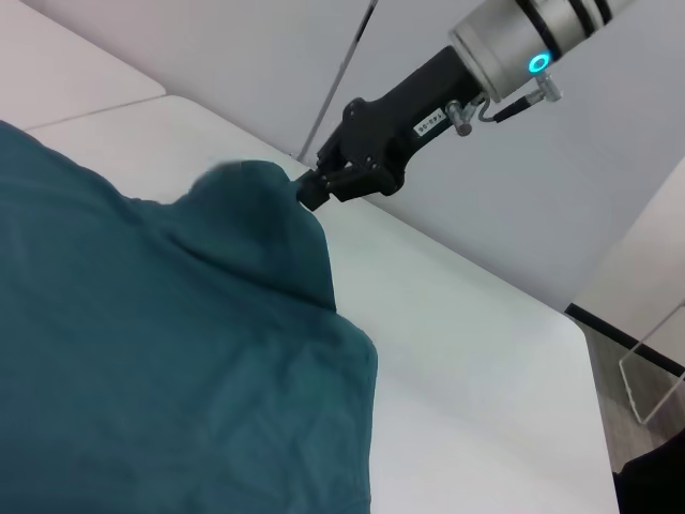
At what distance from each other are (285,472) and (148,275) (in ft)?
0.594

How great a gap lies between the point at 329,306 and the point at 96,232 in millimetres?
190

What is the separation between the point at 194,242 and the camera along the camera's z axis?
525 millimetres

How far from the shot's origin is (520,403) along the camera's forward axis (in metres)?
0.571

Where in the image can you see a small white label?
[430, 121]

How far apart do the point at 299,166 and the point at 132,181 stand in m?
0.260

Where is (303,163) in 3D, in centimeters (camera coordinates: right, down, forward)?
(-4.0, -12.1, 81.1)

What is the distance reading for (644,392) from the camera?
95.71 inches

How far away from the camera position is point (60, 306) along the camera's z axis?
16.04 inches

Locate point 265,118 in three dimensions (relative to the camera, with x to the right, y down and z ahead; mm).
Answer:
(-86, -176, 806)

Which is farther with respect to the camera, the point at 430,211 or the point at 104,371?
the point at 430,211

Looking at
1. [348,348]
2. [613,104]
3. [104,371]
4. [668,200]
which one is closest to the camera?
[104,371]

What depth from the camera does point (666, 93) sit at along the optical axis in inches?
26.25

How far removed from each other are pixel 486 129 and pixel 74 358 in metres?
0.522

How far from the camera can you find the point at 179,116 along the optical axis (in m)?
0.756

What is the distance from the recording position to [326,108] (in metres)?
0.779

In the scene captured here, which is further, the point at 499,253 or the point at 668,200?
the point at 668,200

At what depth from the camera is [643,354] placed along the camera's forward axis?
8.681ft
